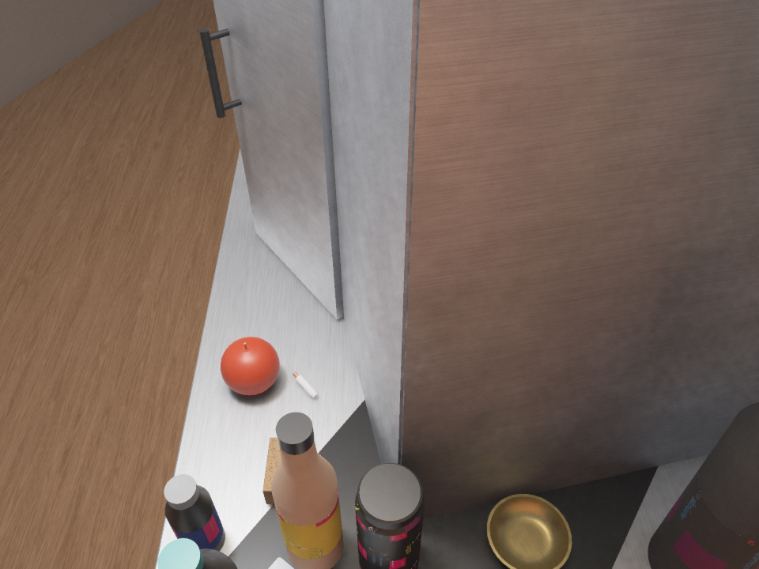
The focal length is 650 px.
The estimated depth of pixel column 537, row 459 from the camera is 67.2cm.
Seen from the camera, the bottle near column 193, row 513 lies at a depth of 62.2cm.
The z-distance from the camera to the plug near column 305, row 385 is 82.7cm.
